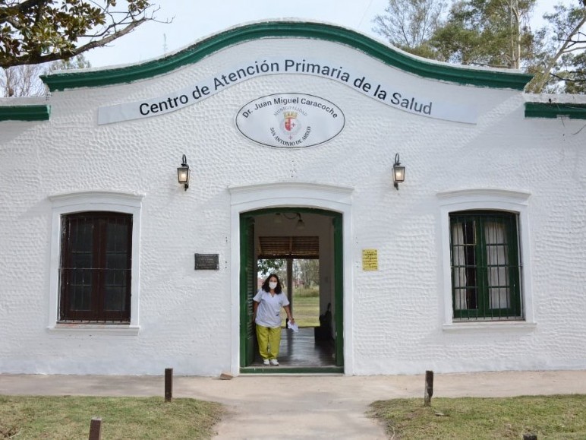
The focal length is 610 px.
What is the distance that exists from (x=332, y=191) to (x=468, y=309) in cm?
279

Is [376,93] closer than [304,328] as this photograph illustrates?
Yes

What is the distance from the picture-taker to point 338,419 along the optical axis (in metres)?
6.67

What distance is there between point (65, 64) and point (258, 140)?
1793cm

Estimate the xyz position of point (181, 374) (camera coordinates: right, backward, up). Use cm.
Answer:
(-164, -898, -227)

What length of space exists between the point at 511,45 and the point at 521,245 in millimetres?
18183

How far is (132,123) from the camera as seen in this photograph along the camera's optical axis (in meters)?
9.45

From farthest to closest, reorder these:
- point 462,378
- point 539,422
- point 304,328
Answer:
1. point 304,328
2. point 462,378
3. point 539,422

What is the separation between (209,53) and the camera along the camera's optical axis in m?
9.50

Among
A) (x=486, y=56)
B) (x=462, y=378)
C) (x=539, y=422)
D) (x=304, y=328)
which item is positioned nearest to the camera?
(x=539, y=422)

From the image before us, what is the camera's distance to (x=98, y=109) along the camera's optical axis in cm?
949

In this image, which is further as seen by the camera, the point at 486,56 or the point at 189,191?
the point at 486,56

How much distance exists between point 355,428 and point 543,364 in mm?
4318

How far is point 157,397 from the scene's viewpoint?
7.31 meters

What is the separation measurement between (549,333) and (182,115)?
6.54m

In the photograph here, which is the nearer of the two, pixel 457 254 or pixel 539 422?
pixel 539 422

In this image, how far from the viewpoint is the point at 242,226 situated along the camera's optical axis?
9.29m

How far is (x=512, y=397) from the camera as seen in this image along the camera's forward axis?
726 cm

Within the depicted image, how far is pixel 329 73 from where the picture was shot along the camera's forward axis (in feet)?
31.2

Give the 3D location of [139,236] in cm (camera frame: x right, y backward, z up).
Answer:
(-231, -917, -25)

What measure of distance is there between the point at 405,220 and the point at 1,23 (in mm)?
5996

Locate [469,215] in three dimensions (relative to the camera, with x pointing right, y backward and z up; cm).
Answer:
(274, -948, 7)

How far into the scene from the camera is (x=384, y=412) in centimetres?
676
